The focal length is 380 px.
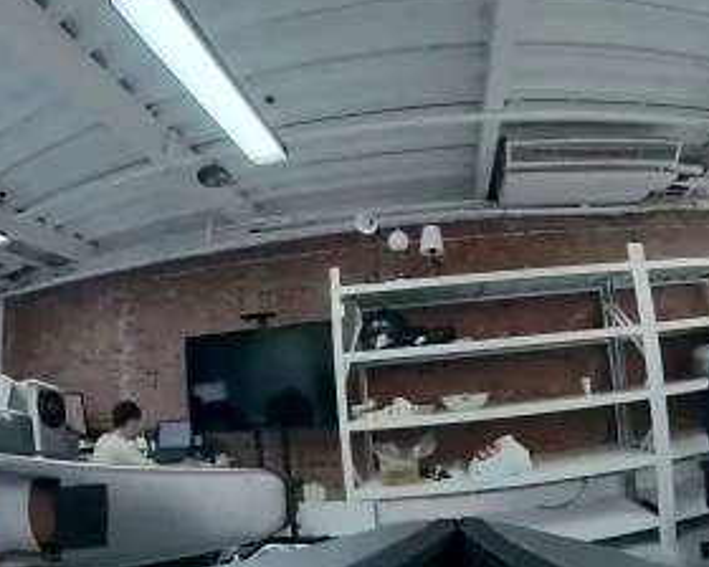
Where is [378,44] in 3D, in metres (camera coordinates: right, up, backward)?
(0.066, 1.182, -1.792)

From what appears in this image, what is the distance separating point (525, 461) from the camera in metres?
1.851

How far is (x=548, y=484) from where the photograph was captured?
7.262 feet

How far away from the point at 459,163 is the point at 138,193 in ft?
8.325

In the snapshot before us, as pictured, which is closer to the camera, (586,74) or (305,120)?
(586,74)

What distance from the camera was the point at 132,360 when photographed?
136.23 inches

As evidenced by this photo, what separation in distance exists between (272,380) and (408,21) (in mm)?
2223

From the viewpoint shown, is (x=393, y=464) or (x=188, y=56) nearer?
(x=188, y=56)

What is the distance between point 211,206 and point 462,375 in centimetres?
251.4

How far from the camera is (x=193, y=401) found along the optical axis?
270.9 cm

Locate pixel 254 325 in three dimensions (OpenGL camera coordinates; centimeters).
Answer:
(-80.8, -32.3, -314.0)

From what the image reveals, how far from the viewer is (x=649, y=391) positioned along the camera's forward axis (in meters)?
1.747

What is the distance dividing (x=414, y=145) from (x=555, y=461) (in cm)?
234.8

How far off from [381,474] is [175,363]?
213.3 centimetres

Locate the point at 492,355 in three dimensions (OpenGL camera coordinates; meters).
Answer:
(0.979, -0.513, -2.579)

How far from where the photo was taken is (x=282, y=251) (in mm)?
3292

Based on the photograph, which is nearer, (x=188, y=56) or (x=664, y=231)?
(x=188, y=56)

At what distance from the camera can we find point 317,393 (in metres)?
2.471

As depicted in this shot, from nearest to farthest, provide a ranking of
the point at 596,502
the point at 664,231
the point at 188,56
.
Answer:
the point at 188,56 → the point at 596,502 → the point at 664,231

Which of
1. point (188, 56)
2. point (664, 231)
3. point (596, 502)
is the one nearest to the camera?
point (188, 56)

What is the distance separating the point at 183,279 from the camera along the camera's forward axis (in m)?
3.493

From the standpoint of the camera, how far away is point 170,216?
11.535 feet

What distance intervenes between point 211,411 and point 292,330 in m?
0.833
